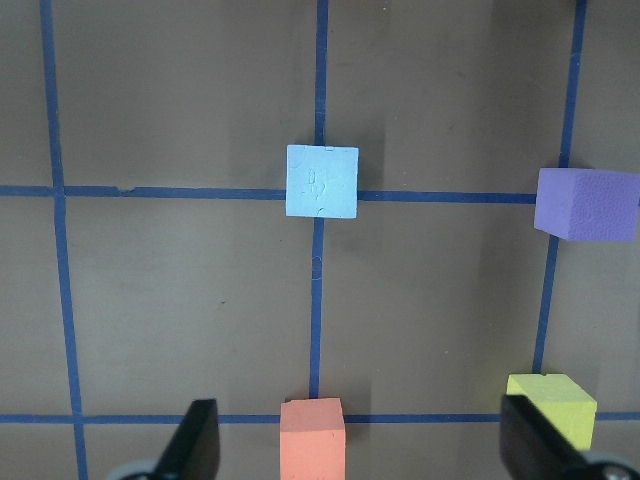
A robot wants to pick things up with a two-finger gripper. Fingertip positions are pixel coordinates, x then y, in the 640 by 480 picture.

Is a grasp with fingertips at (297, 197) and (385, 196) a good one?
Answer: No

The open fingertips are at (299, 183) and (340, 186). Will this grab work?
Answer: No

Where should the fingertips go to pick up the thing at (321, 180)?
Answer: [[275, 179], [364, 180]]

